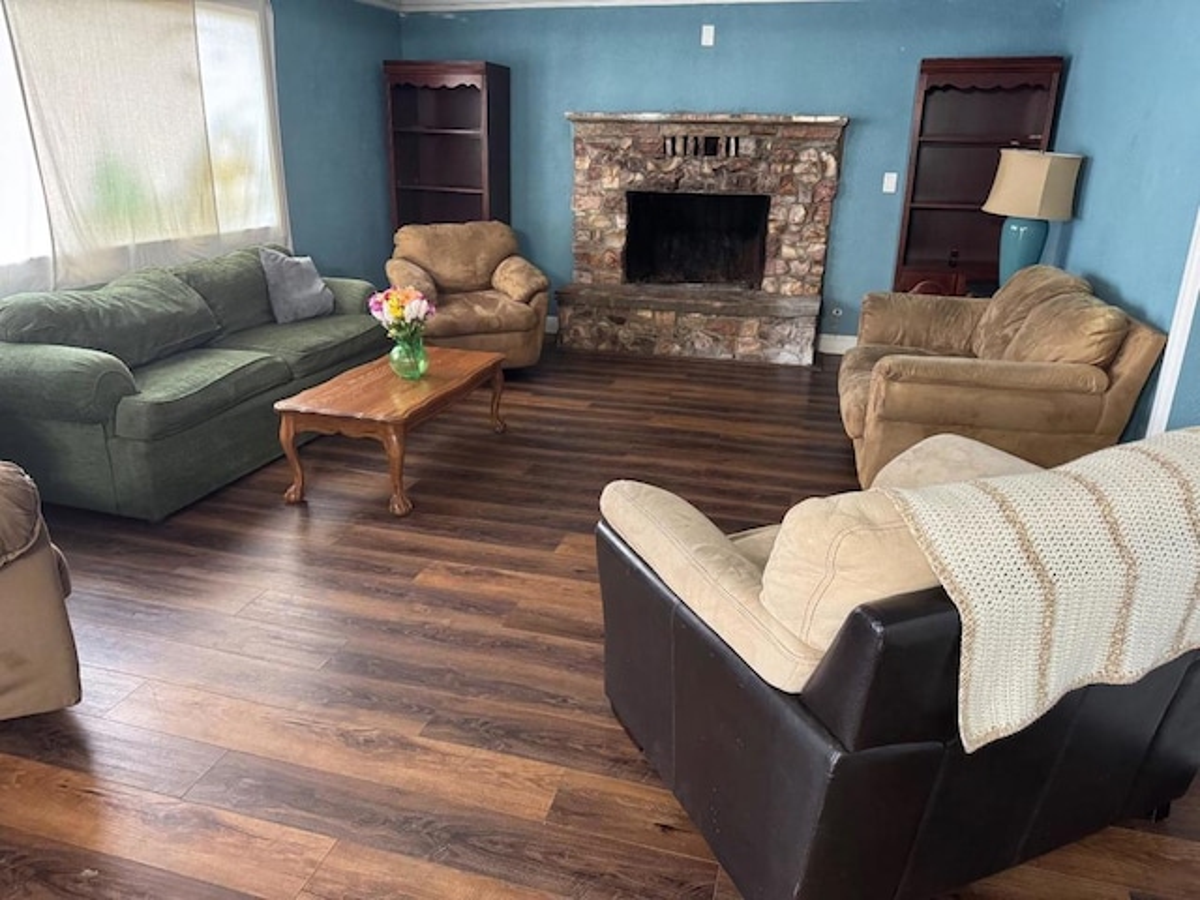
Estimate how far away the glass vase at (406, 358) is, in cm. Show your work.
Edges: (408, 336), (408, 380)
Actual size ~ 19.1 cm
Size in pixels = 380 - 336 = 44 px
Focal length ~ 840 px
Depth = focal length * actual size / size in pixels = 840 * 19.1 / 44 = 364.6 cm
